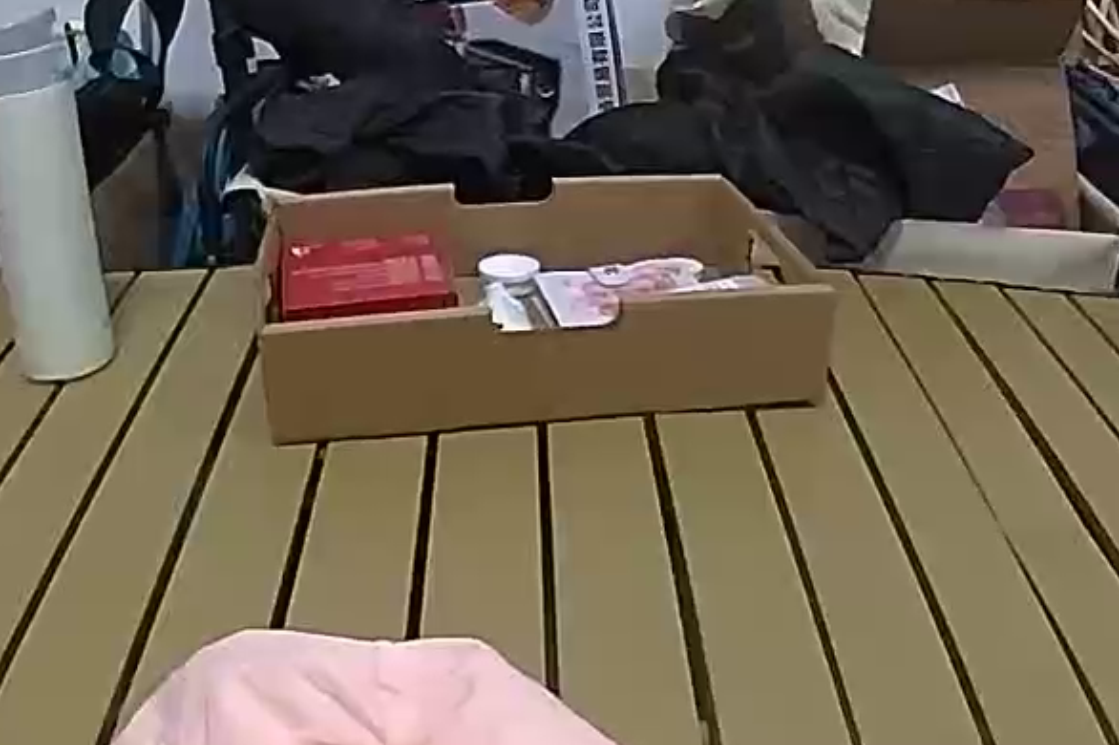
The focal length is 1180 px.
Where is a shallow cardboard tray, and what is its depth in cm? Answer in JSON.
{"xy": [533, 404], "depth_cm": 62.0}
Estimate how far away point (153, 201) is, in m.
1.117
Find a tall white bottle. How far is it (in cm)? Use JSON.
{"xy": [41, 203], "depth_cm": 63.8}
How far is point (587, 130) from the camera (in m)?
1.062
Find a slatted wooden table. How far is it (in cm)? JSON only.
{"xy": [992, 566], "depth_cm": 51.2}
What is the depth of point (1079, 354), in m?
0.691
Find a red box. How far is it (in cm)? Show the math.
Pixel: (371, 274)
Edge pixels: (277, 282), (449, 270)
Size in pixels = √((449 − 277)² + (282 − 270)²) = 172 px
Real size ≈ 10.6 cm
Distance = focal length × real size ÷ size in pixels = 1180 × 10.6 ÷ 172 = 72.7 cm
